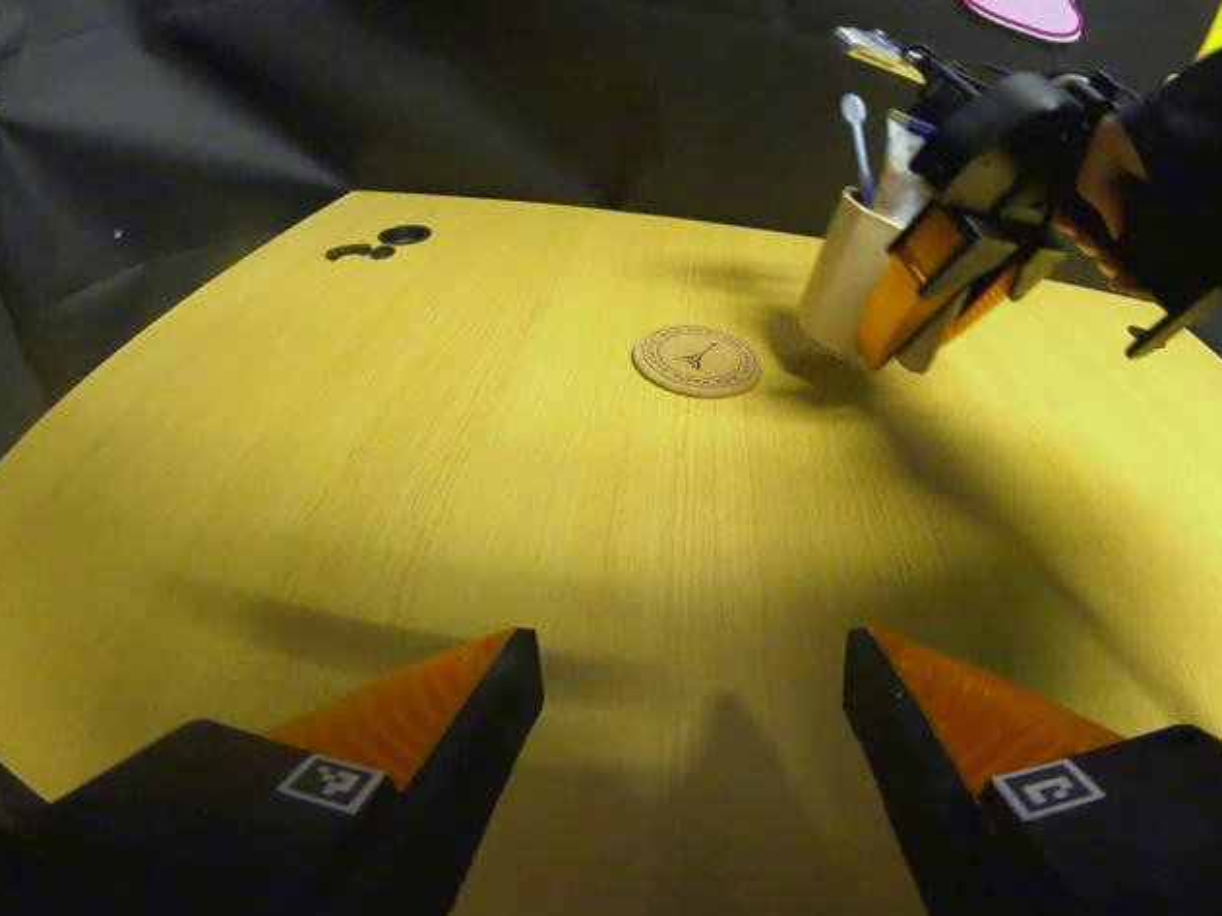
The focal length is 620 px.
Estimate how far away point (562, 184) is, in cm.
62.9
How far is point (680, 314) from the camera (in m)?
0.47
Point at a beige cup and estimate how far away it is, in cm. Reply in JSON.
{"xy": [853, 254], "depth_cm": 35.3}
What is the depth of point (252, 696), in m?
0.16
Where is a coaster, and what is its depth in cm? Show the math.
Pixel: (698, 361)
Edges: (634, 361), (760, 361)
Apparent size = 760 - 634 = 126 px
Physical size ≈ 8.7 cm
Depth = focal length · physical size / apparent size = 620 · 8.7 / 126 = 42.8 cm
